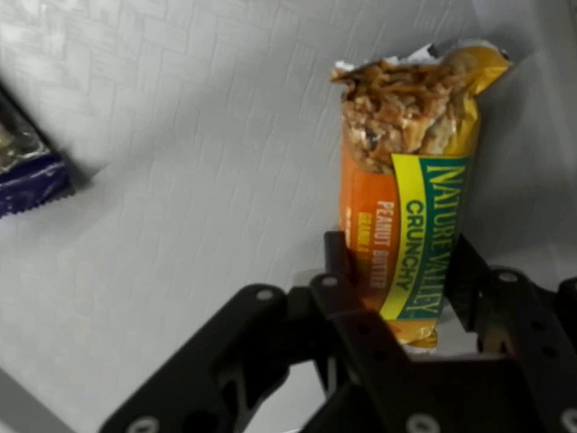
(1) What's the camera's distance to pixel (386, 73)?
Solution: roughly 12.2 cm
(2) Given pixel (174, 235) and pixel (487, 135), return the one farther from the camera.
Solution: pixel (174, 235)
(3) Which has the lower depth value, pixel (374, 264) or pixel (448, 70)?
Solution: pixel (448, 70)
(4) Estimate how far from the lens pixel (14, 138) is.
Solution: roughly 15.9 cm
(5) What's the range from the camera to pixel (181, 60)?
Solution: roughly 14.9 cm
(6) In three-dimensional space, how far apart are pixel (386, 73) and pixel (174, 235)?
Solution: roughly 10.8 cm
